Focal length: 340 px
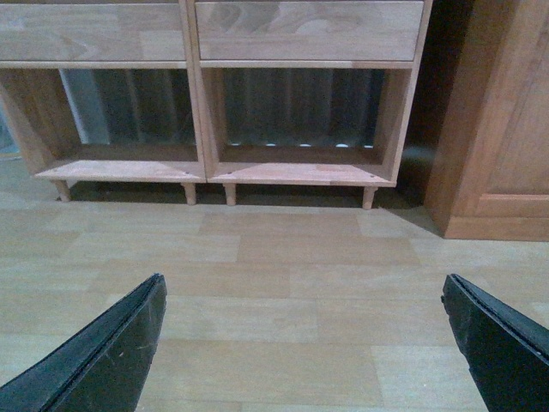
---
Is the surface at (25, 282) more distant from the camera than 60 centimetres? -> Yes
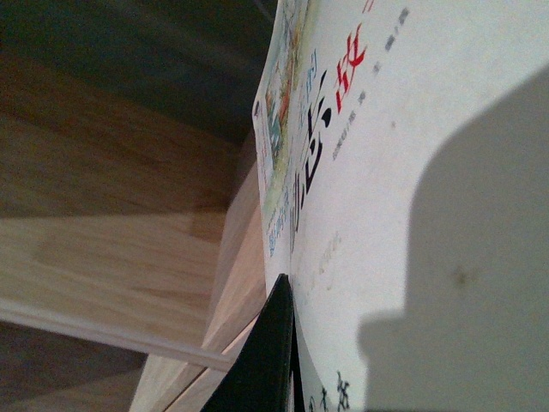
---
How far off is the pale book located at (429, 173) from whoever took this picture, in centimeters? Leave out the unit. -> 5.0
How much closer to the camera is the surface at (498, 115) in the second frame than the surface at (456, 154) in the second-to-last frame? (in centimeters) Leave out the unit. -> 89.2
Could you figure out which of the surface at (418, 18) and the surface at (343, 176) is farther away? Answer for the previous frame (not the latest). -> surface at (343, 176)
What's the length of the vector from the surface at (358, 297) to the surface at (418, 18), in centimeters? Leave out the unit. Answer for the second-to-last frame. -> 68.8
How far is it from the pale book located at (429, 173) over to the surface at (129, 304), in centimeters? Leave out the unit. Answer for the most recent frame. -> 28.6
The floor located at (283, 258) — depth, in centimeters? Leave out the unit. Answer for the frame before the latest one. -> 93.5
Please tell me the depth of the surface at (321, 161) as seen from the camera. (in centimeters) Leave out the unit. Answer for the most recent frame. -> 8.4
